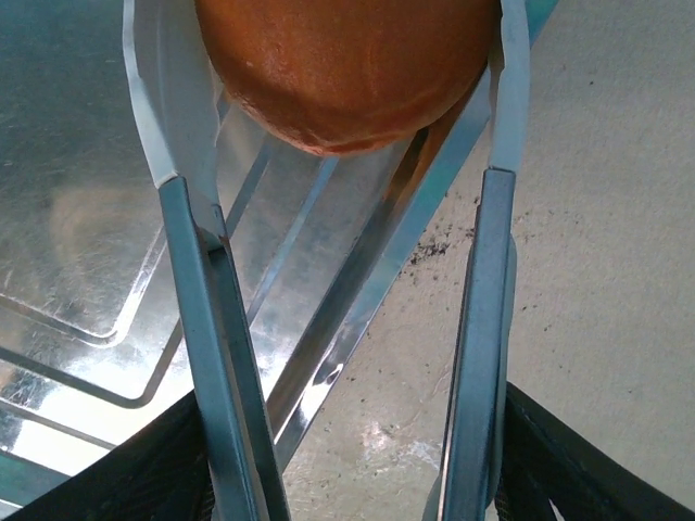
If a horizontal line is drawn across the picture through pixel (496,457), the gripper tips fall above it.
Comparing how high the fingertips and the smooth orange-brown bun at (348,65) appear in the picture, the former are lower.
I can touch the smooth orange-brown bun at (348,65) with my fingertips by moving 0.2 centimeters left, 6.6 centimeters up and 5.1 centimeters forward.
